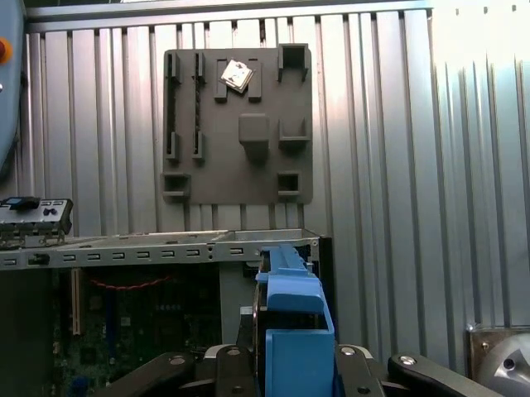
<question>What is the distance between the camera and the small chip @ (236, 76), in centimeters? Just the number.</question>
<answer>44.3</answer>
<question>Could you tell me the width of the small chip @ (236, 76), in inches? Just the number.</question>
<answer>1.4</answer>
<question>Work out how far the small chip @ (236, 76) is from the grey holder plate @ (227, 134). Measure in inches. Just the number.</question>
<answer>3.1</answer>
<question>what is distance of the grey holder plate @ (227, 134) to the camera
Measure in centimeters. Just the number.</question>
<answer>45.3</answer>
